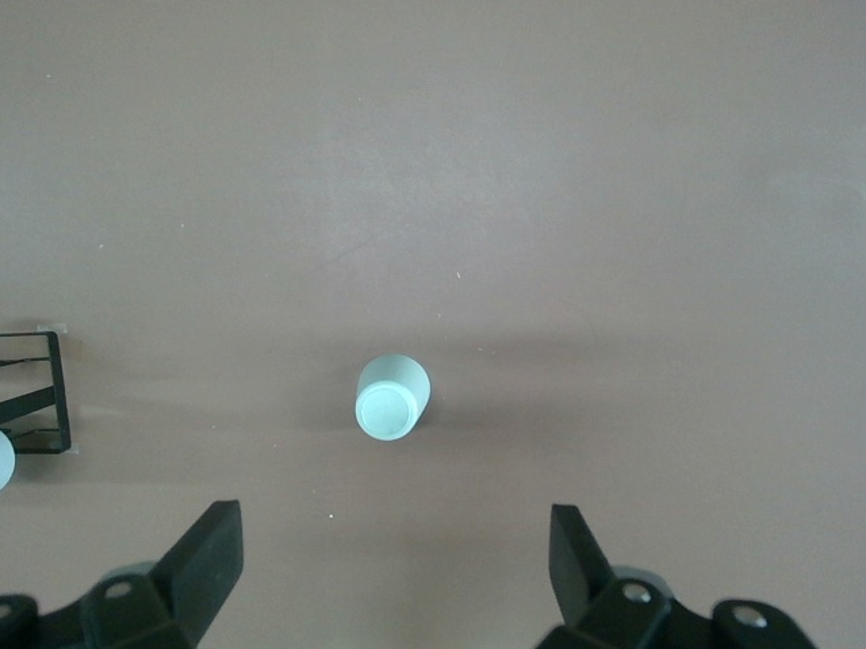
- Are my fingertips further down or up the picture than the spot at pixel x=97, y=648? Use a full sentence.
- The fingertips are further up in the picture.
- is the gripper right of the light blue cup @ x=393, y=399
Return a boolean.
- True
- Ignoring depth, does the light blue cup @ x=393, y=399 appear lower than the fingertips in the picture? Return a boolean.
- False.
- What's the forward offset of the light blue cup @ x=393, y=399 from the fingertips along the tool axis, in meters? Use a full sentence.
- The gripper's remaining advance to be level with the light blue cup @ x=393, y=399 is 0.298 m.
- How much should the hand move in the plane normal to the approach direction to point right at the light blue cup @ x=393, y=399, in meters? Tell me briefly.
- Shift 0.025 m to the left and 0.039 m down.
